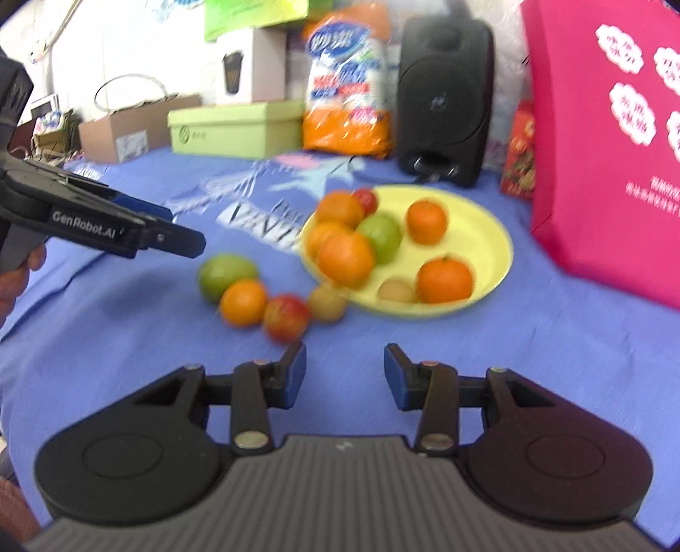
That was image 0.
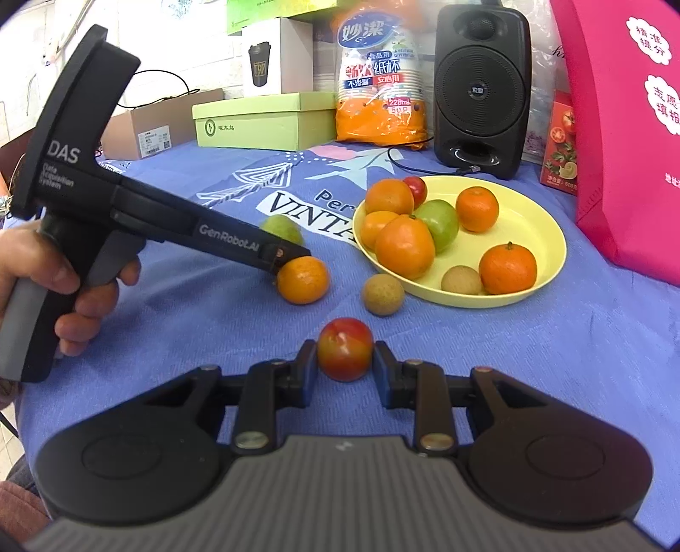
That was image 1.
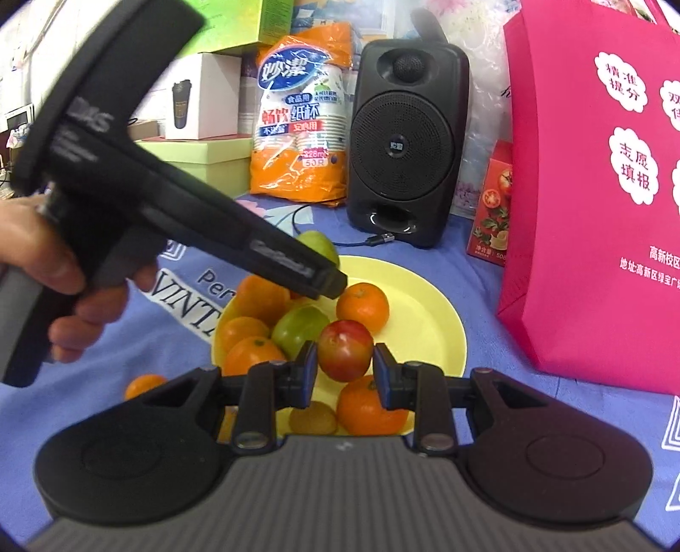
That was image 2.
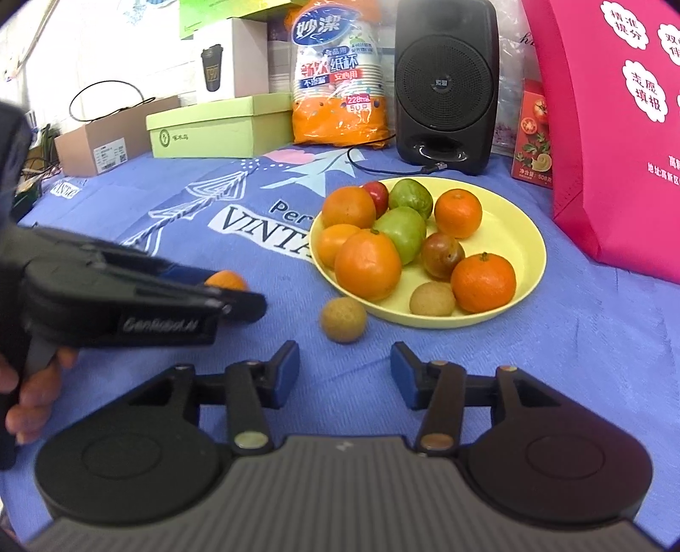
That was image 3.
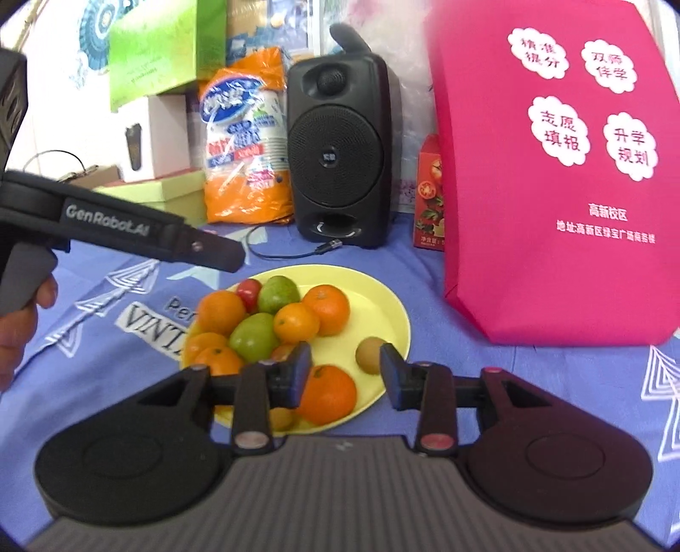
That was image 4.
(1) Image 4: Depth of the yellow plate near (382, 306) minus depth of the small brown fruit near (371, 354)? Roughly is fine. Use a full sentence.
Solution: Behind the small brown fruit near (371, 354), at a greater camera distance, sits the yellow plate near (382, 306), by 6 cm.
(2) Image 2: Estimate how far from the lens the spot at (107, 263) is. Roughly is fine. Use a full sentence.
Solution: The z-distance from the camera to the spot at (107, 263) is 10 cm.
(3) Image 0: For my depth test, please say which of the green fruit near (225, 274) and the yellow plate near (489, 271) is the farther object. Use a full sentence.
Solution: Looking at the green fruit near (225, 274) and the yellow plate near (489, 271), the one further back is the yellow plate.
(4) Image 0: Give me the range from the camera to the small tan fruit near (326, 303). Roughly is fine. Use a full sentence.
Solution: The small tan fruit near (326, 303) lies at roughly 20 cm from the camera.
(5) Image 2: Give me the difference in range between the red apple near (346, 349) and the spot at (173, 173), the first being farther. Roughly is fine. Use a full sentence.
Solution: The red apple near (346, 349) is more remote from the camera than the spot at (173, 173) by 4 cm.
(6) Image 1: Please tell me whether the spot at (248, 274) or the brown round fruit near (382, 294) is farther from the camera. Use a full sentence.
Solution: As for the spot at (248, 274) and the brown round fruit near (382, 294), the farther away is the spot at (248, 274).
